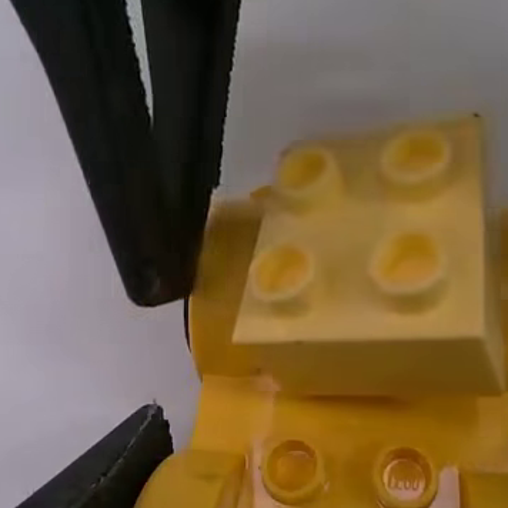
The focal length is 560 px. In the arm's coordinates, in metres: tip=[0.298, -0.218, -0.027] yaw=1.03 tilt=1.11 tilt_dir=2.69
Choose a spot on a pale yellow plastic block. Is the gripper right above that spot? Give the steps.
Pale yellow plastic block: at (350, 256)
Where the gripper would land: (333, 438)
Error right in the image ~ 0.009 m
Error up in the image ~ 0.015 m
Image right, in the arm's axes = (cos(yaw), sin(yaw)) = (cos(1.03), sin(1.03)) = (0.515, 0.857)
Image up, in the arm's axes = (-sin(yaw), cos(yaw)) = (-0.857, 0.515)
Move = error right * image right + error up * image up = 0.009 * (0.515, 0.857) + 0.015 * (-0.857, 0.515) = (-0.008, 0.015) m
Target = tip + move = (0.298, -0.218) + (-0.008, 0.015) = (0.290, -0.203) m
Distance to move = sqrt((-0.008)**2 + 0.015**2) = 0.017 m
Lined up (within 0.02 m)? 0.017 < 0.02, so yes
